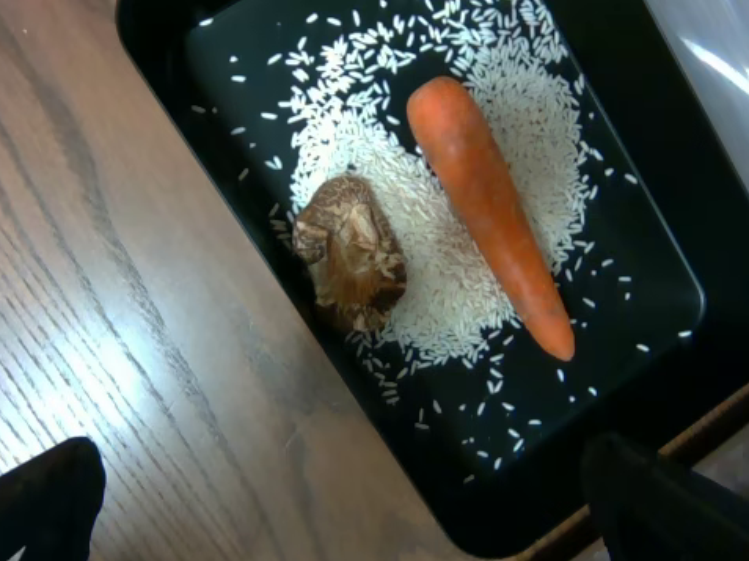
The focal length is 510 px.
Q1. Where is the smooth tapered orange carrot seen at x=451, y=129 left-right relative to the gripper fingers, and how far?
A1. right by 44 millimetres

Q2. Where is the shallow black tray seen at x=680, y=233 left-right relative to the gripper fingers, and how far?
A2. right by 167 millimetres

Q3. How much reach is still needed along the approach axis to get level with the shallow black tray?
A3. 166 millimetres

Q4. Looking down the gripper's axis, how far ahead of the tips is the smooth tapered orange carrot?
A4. 145 millimetres

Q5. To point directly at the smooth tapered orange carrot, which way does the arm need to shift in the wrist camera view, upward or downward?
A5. up

